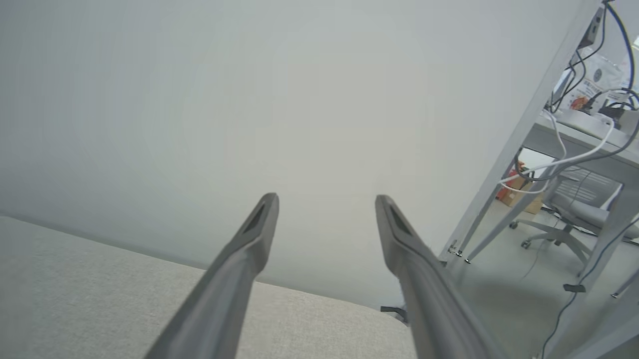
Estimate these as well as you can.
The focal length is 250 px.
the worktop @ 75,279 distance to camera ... 30.5 cm
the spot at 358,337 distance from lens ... 37.2 cm
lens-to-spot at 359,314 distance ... 42.5 cm
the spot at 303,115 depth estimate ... 41.2 cm
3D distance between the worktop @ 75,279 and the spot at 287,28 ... 44.9 cm
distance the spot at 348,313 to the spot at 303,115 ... 34.7 cm
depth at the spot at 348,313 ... 41.7 cm
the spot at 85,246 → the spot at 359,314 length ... 45.6 cm
